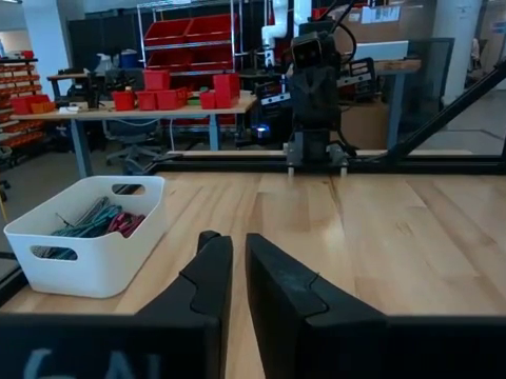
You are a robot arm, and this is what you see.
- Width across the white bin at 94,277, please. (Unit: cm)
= 19
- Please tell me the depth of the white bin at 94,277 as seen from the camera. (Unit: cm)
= 38
